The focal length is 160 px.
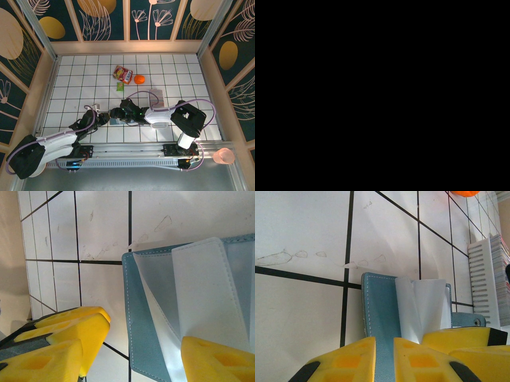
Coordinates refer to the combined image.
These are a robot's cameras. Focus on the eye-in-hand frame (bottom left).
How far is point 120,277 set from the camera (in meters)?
0.157

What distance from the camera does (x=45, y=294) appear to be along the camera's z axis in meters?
0.342

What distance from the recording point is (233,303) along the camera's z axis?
79mm

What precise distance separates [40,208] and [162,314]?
0.311m

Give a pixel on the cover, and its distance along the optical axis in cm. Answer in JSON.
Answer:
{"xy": [137, 330], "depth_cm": 13.6}

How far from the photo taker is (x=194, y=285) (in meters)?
0.090

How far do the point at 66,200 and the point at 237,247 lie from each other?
21.9 centimetres

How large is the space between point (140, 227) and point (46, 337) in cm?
10.7

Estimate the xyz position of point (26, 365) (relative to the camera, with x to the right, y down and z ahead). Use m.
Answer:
(-0.044, 0.033, 0.067)

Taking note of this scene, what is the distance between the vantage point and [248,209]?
80mm

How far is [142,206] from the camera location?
12.7cm

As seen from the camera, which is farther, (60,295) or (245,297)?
(60,295)

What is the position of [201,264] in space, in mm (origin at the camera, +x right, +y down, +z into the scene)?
(40, -13, 85)

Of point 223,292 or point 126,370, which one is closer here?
point 223,292

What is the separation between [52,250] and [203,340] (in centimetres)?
28.0

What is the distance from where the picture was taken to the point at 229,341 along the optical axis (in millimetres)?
82

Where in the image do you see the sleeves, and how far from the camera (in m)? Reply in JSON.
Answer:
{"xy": [207, 299], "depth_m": 0.087}

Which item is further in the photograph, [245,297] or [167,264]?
[167,264]

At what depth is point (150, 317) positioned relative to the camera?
0.123 metres
